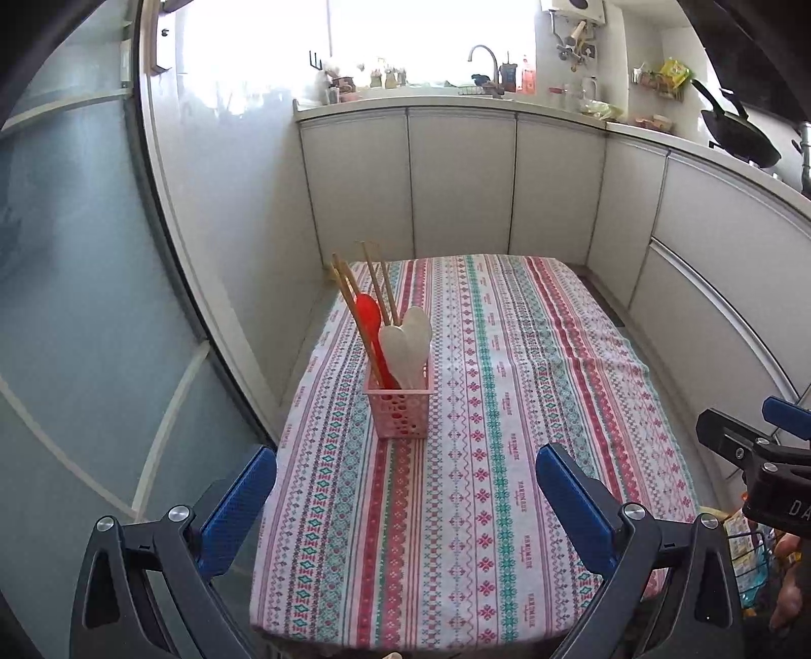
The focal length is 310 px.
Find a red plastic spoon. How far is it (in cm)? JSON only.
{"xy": [369, 316], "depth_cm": 34.2}
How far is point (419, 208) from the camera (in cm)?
113.5
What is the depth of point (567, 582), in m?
0.245
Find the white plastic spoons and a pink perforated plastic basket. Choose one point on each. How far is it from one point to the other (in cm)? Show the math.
White plastic spoons: pixel (405, 345), depth ≈ 35.8 cm
Pink perforated plastic basket: pixel (401, 411), depth ≈ 36.2 cm
Gap across the image ≈ 7.7 cm
Depth gap = 36.2 - 35.8 = 0.4 cm
Total distance = sqrt(gap across the image^2 + depth gap^2) = sqrt(7.7^2 + 0.4^2) = 7.7 cm
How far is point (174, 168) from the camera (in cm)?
25.0
